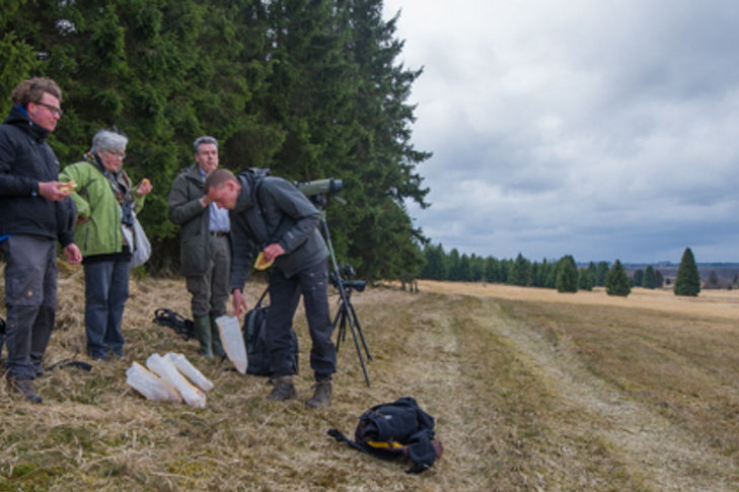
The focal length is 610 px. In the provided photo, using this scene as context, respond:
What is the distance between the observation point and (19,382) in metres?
4.00

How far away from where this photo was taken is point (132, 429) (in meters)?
3.79

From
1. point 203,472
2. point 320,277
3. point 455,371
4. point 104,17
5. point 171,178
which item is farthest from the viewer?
point 171,178

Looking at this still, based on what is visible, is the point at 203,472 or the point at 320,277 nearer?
the point at 203,472

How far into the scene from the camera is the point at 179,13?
1401 centimetres

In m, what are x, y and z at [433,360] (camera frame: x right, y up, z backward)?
(0.86, -1.69, -8.97)

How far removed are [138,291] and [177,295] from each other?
1.13 meters

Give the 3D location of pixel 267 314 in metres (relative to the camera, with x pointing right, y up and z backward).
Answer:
(-1.05, -0.70, -5.97)

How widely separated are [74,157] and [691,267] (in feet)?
216

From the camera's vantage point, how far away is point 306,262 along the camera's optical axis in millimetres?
5616

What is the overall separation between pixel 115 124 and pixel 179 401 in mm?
9327

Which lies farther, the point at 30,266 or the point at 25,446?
the point at 30,266

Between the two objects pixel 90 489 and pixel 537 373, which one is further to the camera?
pixel 537 373

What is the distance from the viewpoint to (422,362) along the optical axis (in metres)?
8.67

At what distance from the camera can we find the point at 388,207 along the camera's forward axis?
89.1 ft

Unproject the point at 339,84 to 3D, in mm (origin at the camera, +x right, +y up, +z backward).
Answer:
(-1256, 5455, -21953)

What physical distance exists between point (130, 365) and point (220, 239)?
1910 millimetres

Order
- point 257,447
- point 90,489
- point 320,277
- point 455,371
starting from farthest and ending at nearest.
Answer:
point 455,371 > point 320,277 > point 257,447 > point 90,489

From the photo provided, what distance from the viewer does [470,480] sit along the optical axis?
4079mm

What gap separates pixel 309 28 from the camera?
846 inches

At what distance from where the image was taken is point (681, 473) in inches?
184

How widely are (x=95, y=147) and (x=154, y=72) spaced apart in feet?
25.5

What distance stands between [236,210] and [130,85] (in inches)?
324
